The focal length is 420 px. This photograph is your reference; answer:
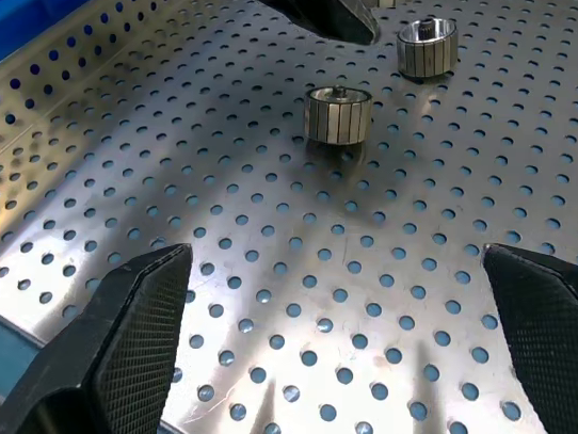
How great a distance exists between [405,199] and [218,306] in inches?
4.15

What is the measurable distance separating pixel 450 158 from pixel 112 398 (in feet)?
0.680

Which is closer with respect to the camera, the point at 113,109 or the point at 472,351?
the point at 472,351

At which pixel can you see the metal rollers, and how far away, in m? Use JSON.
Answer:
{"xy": [338, 112], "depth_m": 0.211}

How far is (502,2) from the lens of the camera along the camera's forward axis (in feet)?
1.013

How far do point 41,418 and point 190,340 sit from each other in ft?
0.412

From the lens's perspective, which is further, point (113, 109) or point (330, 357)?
point (113, 109)

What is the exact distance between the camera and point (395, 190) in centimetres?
21.6

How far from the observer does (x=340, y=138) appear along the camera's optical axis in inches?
8.56

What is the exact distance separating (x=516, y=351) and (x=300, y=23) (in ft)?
0.380

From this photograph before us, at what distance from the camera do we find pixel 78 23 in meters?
0.271

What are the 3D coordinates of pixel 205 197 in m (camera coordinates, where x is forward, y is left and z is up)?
(0.221, 0.044, 0.010)

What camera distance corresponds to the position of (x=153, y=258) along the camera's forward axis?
0.086 m

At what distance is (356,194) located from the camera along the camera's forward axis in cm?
21.6

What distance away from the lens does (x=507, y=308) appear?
9.3 cm

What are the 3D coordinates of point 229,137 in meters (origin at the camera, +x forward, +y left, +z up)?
(0.247, 0.035, 0.047)

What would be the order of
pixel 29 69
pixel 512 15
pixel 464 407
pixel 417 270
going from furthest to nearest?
pixel 512 15 > pixel 29 69 > pixel 417 270 > pixel 464 407

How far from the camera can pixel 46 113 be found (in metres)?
0.271
